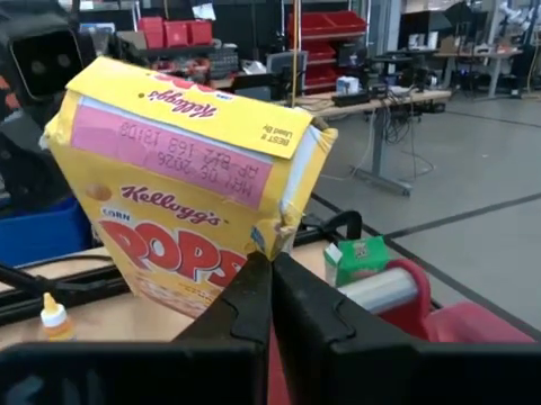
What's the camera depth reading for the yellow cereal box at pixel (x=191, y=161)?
102 mm

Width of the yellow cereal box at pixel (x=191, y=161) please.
81 mm

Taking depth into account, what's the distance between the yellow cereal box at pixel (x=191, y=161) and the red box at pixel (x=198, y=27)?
2395 mm

